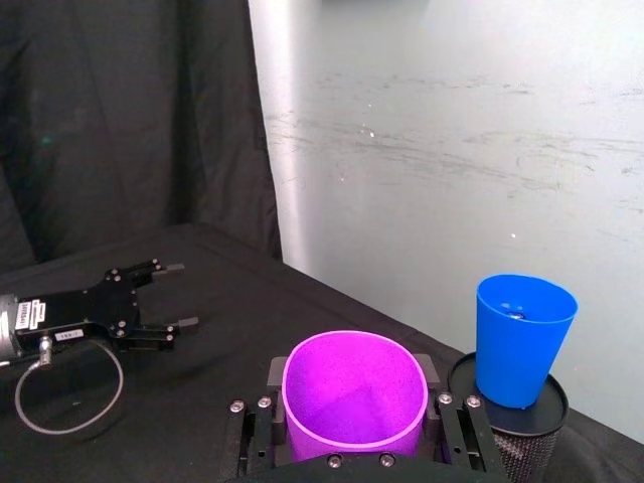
The blue cup at (521, 338) has a depth from the camera of 9.9 in.
Between point (489, 302) and point (89, 105), the one lying at greater depth is point (89, 105).
The estimated depth of point (260, 302) from the camera is 23.4 in.
Point (77, 371) sits 18.1 in from the camera.
